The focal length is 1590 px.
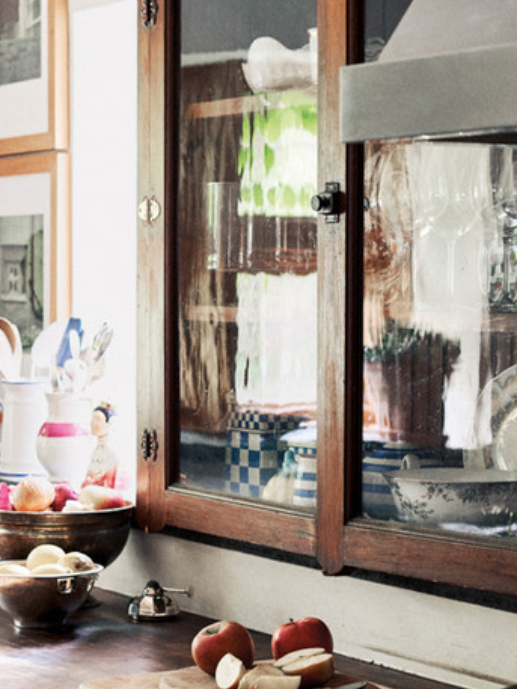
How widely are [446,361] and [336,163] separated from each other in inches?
14.9

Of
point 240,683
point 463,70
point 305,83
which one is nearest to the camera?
point 463,70

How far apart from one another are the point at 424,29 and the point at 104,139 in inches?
81.4

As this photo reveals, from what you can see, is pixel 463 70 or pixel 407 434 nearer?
pixel 463 70

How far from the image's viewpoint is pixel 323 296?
2.55 metres

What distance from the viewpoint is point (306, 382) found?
2.67 metres

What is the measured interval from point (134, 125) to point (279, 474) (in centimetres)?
130

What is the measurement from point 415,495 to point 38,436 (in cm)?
119

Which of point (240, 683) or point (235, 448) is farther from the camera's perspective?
point (235, 448)

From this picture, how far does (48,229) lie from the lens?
3.80 meters

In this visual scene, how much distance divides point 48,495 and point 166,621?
1.12 ft

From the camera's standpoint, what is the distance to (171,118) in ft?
9.54

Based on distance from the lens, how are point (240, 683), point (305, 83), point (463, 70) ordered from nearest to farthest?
point (463, 70), point (240, 683), point (305, 83)

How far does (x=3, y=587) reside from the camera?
281cm

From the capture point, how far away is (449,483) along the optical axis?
2.38m

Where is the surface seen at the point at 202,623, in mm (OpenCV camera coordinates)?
(-104, 521, 2952)

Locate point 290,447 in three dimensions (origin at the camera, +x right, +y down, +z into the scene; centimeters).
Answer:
(5, 17, 271)

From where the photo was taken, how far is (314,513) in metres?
2.62

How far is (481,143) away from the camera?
216cm

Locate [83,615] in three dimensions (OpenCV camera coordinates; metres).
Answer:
(-0.33, 0.52, 3.01)

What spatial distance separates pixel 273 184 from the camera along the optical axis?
2.74m

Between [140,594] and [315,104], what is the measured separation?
997mm

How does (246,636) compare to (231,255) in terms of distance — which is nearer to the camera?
(246,636)
